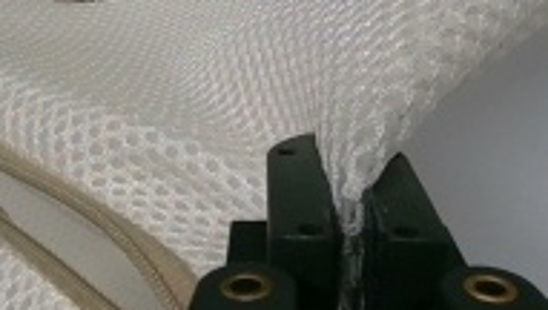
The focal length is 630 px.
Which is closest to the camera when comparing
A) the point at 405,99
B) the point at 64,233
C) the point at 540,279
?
the point at 405,99

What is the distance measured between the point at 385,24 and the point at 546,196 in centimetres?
9.5

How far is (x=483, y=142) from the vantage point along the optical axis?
20.8 centimetres

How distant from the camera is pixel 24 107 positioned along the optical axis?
15.5cm

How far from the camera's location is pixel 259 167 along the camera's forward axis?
0.118 m

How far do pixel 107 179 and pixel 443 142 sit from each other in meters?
0.124

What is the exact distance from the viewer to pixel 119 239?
0.120 metres

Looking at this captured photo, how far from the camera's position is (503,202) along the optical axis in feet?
0.636

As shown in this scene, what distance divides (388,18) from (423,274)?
7.2cm

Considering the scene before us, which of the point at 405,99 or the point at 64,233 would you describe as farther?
the point at 64,233

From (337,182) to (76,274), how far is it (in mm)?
65

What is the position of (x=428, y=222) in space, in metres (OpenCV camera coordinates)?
(0.020, 0.009, 0.080)

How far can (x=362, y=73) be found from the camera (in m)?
0.119

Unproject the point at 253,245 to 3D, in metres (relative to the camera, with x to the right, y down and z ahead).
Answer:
(-0.003, 0.013, 0.090)

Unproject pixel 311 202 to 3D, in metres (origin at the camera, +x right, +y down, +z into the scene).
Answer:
(0.005, 0.007, 0.086)

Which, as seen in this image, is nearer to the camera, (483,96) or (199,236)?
(199,236)

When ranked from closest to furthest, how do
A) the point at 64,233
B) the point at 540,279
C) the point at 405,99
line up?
the point at 405,99
the point at 64,233
the point at 540,279

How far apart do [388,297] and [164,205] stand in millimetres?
54

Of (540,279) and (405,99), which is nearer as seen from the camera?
(405,99)

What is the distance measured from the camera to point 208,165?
11.9 centimetres

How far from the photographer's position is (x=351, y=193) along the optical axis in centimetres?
9.3

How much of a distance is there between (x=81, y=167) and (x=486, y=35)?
0.087 meters

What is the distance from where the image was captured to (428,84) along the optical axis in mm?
109
